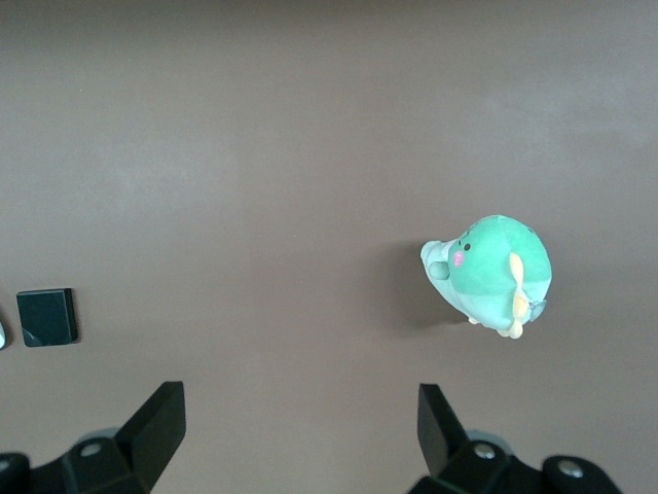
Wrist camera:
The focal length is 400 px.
(1) Give me the range from the camera to the surface at (606, 132).
Solution: About 55.9 centimetres.
(2) From the camera's point of view, is the surface at (109, 47) or the surface at (492, 453) farther away?
Solution: The surface at (109, 47).
(3) Estimate depth: the surface at (417, 471).
Solution: About 62.0 centimetres.
(4) Work out how far the surface at (278, 408) is from the camera's viewpoint.
Solution: About 61.3 centimetres.
(5) does the camera sit more than 30 centimetres from the surface at (576, 354)
Solution: Yes.
(6) Tell me how far it is between the surface at (109, 47) and the surface at (492, 453).
Solution: About 67.4 centimetres.
(7) the depth at the surface at (275, 241)?
Solution: About 58.5 centimetres.
